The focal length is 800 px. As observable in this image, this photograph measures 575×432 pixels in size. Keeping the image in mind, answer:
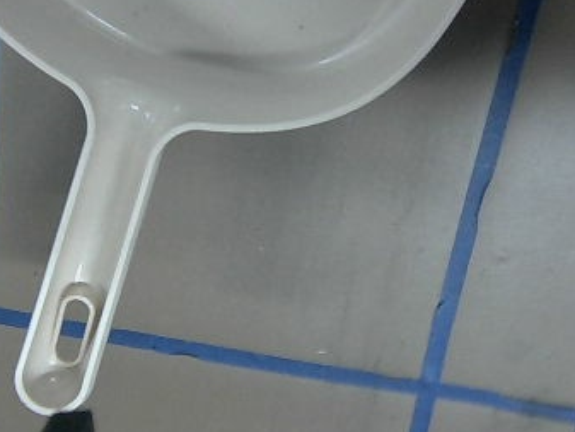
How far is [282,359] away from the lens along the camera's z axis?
425 mm

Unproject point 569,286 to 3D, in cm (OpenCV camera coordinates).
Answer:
(14.1, 3.5, 40.2)

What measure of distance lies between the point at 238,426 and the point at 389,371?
0.090 metres

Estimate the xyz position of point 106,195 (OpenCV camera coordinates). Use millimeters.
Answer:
(-75, -8, 329)

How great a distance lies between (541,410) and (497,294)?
7.3 centimetres

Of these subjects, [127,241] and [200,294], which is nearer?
[127,241]

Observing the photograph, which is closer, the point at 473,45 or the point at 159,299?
the point at 473,45

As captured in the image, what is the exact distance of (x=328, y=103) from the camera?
0.334 metres

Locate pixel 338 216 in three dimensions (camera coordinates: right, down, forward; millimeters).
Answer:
(25, 0, 396)

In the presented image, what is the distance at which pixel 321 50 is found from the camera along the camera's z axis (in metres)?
0.367

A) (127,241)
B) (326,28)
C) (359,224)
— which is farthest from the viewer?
(359,224)

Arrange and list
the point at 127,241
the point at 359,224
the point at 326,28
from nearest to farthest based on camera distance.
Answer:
the point at 127,241 → the point at 326,28 → the point at 359,224

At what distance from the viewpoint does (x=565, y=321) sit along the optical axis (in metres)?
0.409

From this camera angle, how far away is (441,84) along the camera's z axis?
37.3cm

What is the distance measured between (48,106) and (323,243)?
5.92 inches

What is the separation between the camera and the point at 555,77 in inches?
14.52

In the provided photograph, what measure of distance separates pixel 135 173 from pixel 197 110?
36mm

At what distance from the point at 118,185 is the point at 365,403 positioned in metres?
0.190

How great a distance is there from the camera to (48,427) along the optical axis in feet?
0.431

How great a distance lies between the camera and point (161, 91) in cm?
33.5

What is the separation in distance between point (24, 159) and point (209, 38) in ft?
0.369

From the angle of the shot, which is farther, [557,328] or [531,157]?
[557,328]

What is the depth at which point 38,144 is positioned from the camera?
393 millimetres
